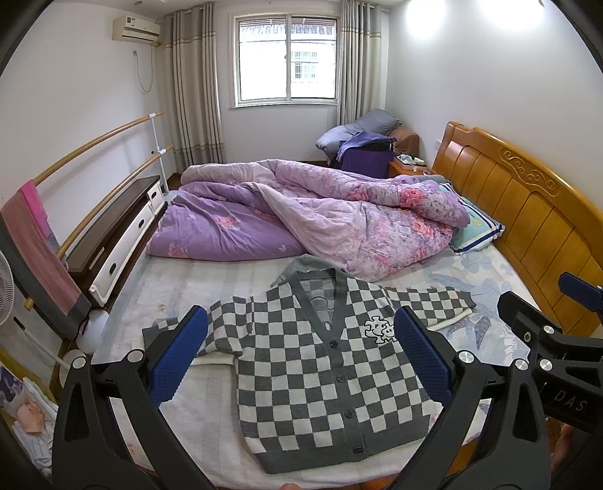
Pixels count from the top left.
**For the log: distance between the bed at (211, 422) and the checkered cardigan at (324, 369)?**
My estimate is 0.291 meters.

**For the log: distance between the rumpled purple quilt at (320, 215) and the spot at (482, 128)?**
My estimate is 1.145 meters.

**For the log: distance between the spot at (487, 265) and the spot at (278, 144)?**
My estimate is 2.401 meters.

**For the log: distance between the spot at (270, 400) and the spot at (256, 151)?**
My estimate is 2.588 meters.

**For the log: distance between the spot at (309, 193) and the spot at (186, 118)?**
My estimate is 2.073 meters.

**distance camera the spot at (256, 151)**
2.531 meters, roughly.

